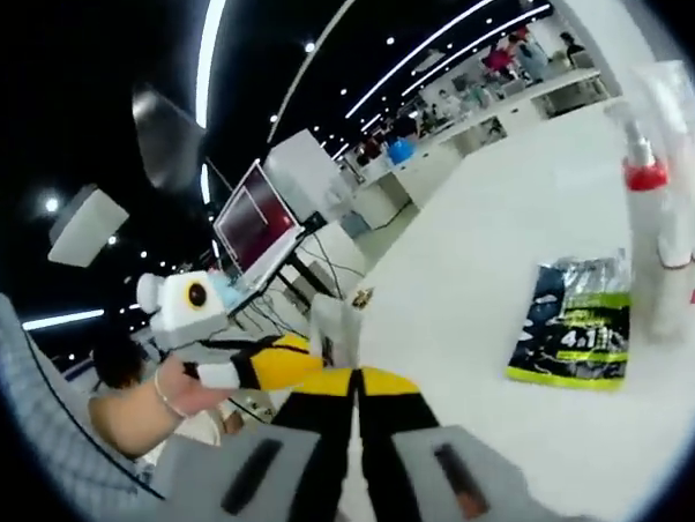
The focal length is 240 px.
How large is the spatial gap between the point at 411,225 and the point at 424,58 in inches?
225.09

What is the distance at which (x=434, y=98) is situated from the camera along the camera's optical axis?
4399 mm

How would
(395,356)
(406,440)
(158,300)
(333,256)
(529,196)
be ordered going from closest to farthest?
(406,440)
(158,300)
(395,356)
(529,196)
(333,256)

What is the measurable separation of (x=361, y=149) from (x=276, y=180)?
208.2cm

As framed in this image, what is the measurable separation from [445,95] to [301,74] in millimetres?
3383

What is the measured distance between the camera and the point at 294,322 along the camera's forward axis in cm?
181.6

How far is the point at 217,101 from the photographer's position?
7.630 feet

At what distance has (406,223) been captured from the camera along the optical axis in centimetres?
323.3

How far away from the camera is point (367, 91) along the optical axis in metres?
4.608

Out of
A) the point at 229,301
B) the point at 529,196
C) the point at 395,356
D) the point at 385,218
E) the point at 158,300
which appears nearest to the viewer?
the point at 158,300

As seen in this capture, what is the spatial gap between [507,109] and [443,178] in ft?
3.844

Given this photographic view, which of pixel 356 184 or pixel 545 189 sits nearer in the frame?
pixel 545 189

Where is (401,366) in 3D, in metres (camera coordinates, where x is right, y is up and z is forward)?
(0.067, -0.134, 0.280)

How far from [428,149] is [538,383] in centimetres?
280.7

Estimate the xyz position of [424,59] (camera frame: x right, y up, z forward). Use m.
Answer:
(1.703, 4.590, 3.857)

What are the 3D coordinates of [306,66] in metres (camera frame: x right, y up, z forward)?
(-0.600, 2.740, 2.558)

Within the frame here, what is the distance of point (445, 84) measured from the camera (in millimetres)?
4045

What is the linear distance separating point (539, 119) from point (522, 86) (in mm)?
1833

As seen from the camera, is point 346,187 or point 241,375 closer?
point 241,375

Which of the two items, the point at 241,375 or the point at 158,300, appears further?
the point at 158,300

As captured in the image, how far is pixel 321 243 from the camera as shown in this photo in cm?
213.1

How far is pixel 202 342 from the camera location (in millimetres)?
187

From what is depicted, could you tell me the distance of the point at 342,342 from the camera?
0.477 ft
